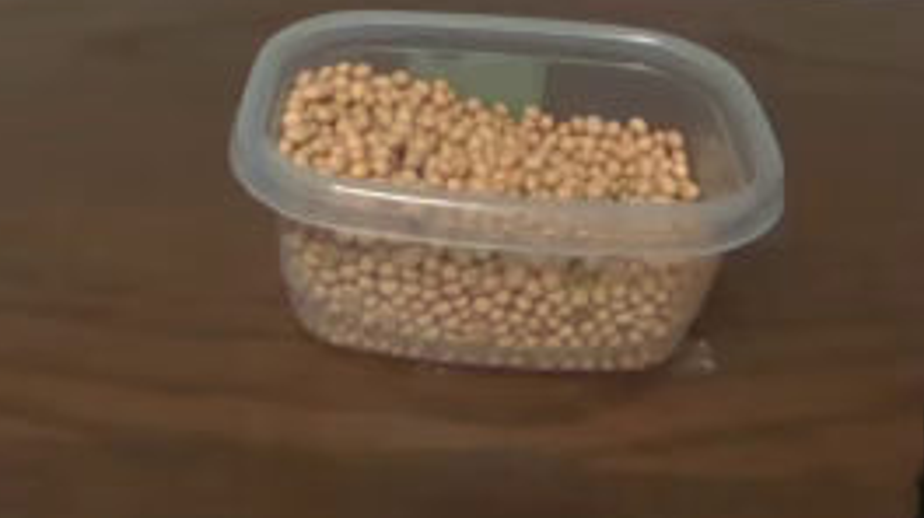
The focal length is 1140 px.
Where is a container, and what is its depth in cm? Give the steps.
Position in the image: (442, 274)
Edge pixels: (236, 173), (778, 212)
Size in the image = √((778 − 236)² + (212 − 173)²) = 543 px
Actual size ≈ 15.0 cm
Depth = focal length × actual size ÷ size in the image = 1140 × 15.0 ÷ 543 = 31.5 cm
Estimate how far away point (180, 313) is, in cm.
37.7
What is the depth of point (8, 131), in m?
0.471
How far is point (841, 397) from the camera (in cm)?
34.8
